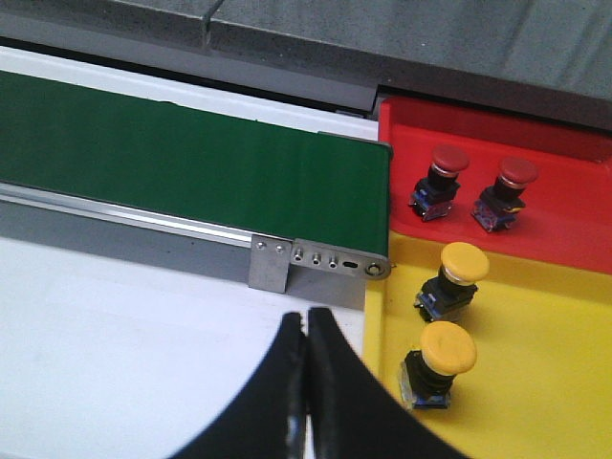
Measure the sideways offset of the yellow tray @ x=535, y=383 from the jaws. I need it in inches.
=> Should be 7.2 inches to the right.
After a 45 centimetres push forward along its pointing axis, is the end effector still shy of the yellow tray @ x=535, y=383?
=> Nope
